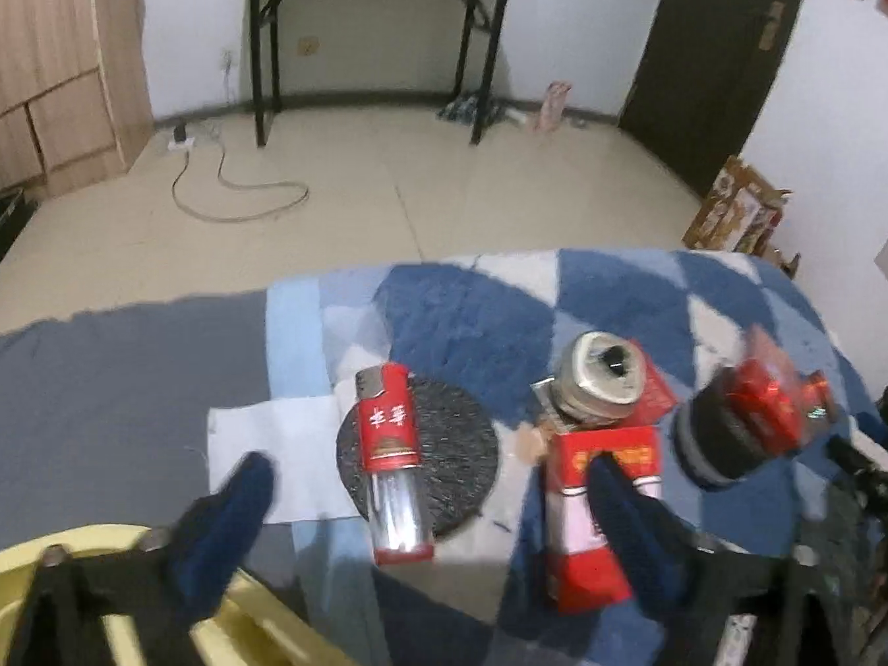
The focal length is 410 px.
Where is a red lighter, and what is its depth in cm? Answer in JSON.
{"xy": [400, 525], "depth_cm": 13.7}
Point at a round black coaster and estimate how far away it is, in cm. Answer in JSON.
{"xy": [459, 441], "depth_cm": 16.6}
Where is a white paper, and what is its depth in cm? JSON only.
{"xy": [294, 432], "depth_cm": 19.7}
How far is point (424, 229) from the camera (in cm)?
104.9
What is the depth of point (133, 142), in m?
1.140
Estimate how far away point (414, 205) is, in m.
1.114
